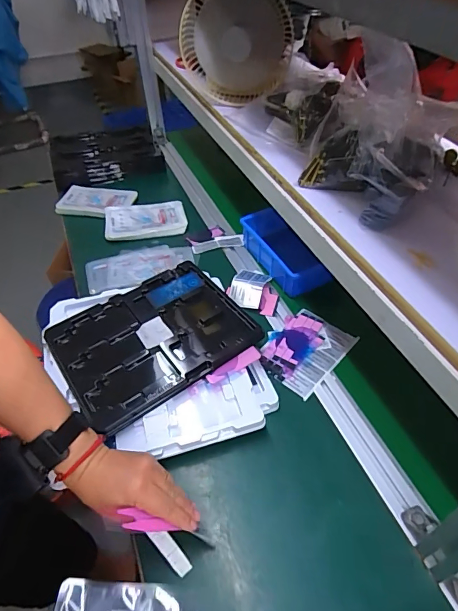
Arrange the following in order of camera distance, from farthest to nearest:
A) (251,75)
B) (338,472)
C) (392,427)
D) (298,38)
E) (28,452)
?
(298,38), (251,75), (392,427), (338,472), (28,452)

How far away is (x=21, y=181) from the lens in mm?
2440

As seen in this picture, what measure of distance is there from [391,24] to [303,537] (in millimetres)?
526

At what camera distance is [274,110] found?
0.68m

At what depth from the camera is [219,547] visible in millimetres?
474

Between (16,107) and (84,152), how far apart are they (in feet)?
5.72

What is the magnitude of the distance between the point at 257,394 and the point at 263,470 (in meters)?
0.10

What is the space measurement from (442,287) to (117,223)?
2.177 ft

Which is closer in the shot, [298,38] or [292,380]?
[292,380]

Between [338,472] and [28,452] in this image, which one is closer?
[28,452]

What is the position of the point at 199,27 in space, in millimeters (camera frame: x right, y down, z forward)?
(-49, -458, 667)

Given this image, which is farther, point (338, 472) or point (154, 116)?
point (154, 116)

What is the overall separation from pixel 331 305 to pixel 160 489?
0.61m

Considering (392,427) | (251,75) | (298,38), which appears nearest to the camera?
(392,427)

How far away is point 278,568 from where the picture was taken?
477 mm

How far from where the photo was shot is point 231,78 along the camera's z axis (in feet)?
2.44

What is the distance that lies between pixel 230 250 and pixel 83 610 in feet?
2.02

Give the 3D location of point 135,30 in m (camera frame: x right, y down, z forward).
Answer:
(-0.234, -0.688, 1.014)

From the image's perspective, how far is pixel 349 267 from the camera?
48.4 cm

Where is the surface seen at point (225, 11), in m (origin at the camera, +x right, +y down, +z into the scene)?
(-0.006, -0.465, 0.640)

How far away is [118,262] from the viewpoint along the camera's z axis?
2.664 feet

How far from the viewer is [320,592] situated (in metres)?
0.45

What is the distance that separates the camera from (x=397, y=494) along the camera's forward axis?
49.9 centimetres
